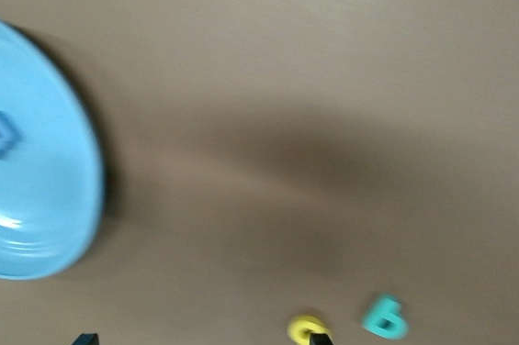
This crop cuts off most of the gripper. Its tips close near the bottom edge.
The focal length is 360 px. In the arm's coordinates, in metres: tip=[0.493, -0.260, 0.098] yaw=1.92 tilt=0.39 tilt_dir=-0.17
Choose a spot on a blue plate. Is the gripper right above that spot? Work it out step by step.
Blue plate: pixel (17, 163)
Where the gripper would land: (242, 233)
Offset right in the image ≈ -0.171 m
Offset up in the image ≈ 0.046 m
Image right, in the arm's axes = (cos(yaw), sin(yaw)) = (cos(1.92), sin(1.92)) = (-0.342, 0.940)
Image up, in the arm's axes = (-sin(yaw), cos(yaw)) = (-0.940, -0.342)
Move = offset right * image right + offset up * image up = -0.171 * (-0.342, 0.940) + 0.046 * (-0.940, -0.342) = (0.015, -0.176) m
Target = tip + move = (0.493, -0.260) + (0.015, -0.176) = (0.508, -0.436) m
Distance to move = sqrt(0.015^2 + (-0.176)^2) = 0.177 m
Lined up (within 0.02 m)? 0.177 >= 0.02, so no
